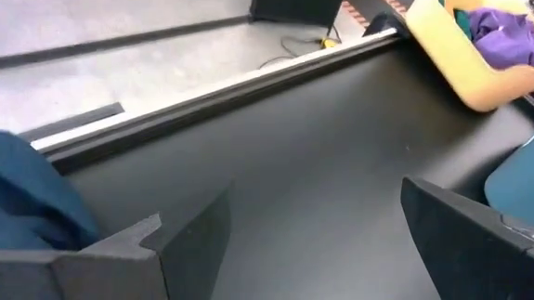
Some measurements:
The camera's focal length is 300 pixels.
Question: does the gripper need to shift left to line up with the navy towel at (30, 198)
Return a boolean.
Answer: true

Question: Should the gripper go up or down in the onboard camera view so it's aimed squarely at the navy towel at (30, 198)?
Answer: down

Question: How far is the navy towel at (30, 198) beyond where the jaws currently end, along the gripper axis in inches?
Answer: 3.9 inches

